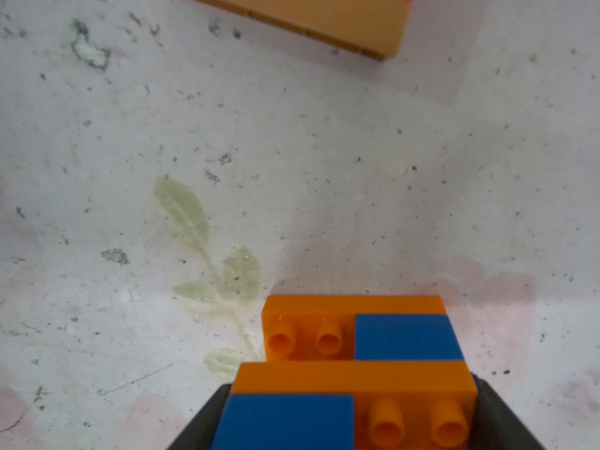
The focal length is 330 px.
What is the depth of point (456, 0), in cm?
8.8
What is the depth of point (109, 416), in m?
0.147
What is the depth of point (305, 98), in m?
0.098
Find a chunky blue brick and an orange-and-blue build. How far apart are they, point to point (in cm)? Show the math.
Chunky blue brick: at (282, 440), depth ≈ 7.2 cm
Orange-and-blue build: at (357, 399), depth ≈ 8.3 cm
Offset in the image plane ≈ 1.7 cm
Depth offset = 8.3 - 7.2 = 1.1 cm
Total distance = √(offset in the image plane² + depth offset²) = √(1.7² + 1.1²) = 2.0 cm
